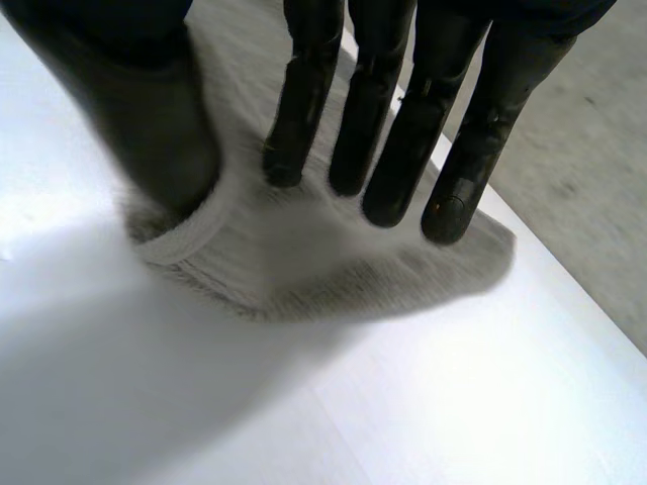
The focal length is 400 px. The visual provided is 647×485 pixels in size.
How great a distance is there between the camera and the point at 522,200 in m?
0.597

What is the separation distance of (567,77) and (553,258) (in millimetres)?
250

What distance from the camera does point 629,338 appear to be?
539 millimetres

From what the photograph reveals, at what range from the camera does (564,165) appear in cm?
55.8

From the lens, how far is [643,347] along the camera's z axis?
0.531 metres

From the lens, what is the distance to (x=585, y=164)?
1.782 ft

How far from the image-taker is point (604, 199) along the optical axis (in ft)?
1.758

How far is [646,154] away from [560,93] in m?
0.133

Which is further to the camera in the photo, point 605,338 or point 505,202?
point 505,202

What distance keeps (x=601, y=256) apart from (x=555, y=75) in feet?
0.851

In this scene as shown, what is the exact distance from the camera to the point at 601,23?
514 millimetres

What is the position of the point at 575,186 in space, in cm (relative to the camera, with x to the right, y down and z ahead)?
(35.9, -7.4, 55.4)

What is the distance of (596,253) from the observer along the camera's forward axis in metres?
0.548

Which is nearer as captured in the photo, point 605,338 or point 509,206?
point 605,338

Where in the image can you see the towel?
(334, 253)

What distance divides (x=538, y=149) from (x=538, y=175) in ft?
0.124

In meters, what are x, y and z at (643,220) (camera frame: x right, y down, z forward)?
(0.421, -0.024, 0.514)
